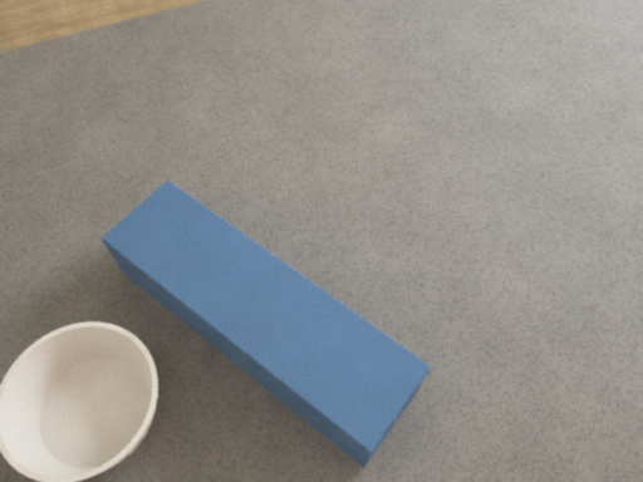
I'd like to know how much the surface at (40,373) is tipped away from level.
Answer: 72 degrees
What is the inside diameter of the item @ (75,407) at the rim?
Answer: 10.0 centimeters
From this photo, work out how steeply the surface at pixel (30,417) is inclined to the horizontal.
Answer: 72 degrees
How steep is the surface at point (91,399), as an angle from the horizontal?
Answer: 0 degrees
